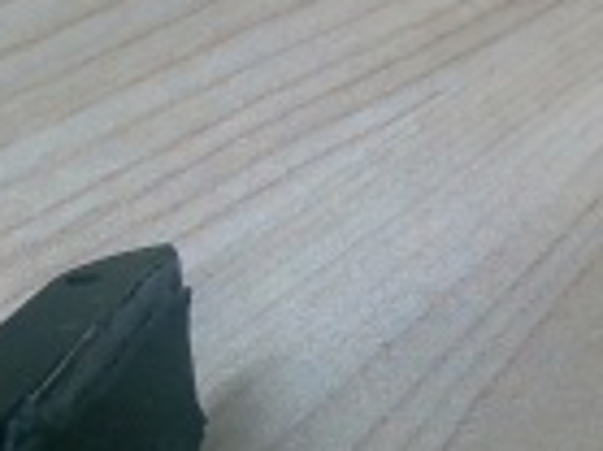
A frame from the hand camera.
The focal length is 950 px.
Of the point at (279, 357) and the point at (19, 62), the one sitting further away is the point at (19, 62).
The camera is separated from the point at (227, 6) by 5.5 in.
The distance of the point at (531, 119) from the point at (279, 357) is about 1.8 in.
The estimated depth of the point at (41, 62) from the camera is 5.4 in.
